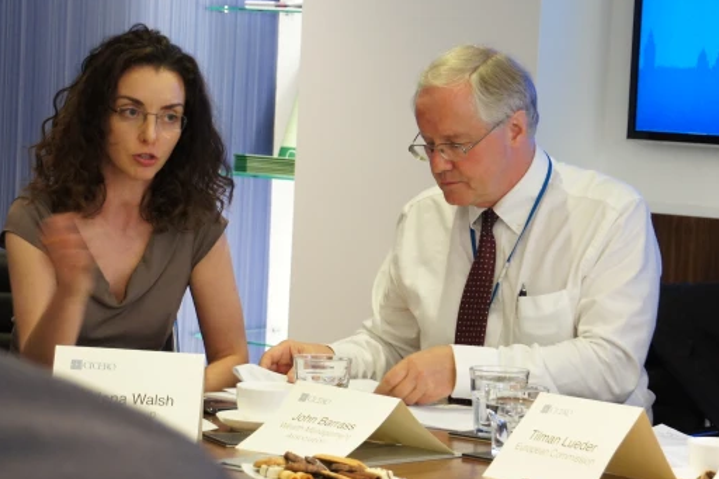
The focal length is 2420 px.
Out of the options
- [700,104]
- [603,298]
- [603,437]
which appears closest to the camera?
[603,437]

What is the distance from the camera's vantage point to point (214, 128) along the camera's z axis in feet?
19.4

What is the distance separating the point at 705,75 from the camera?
6846 mm

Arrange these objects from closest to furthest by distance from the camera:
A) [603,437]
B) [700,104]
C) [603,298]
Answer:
[603,437], [603,298], [700,104]

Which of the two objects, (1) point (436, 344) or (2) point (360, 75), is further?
(2) point (360, 75)

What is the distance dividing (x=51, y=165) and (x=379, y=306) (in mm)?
840

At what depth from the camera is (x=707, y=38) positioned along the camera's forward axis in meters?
6.84

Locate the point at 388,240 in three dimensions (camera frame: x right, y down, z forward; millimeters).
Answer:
(88, 4, 7377)

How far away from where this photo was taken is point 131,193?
5727 millimetres

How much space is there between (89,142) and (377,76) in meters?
1.89

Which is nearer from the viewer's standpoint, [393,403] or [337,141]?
[393,403]

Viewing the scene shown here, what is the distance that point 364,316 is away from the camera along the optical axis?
748 cm

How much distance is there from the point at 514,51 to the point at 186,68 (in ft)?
4.68

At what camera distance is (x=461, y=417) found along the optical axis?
443 cm

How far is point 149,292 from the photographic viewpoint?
218 inches

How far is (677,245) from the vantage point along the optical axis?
6.71 m

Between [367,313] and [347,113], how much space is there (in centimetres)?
63

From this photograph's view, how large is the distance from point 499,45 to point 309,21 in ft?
2.92

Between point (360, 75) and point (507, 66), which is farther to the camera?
point (360, 75)

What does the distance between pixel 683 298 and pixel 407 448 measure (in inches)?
69.1

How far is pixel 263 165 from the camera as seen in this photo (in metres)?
8.26

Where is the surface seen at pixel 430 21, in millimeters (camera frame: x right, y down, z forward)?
(211, -648, 7199)

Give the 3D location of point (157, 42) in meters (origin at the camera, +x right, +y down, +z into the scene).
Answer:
(-0.48, -0.47, 5.79)
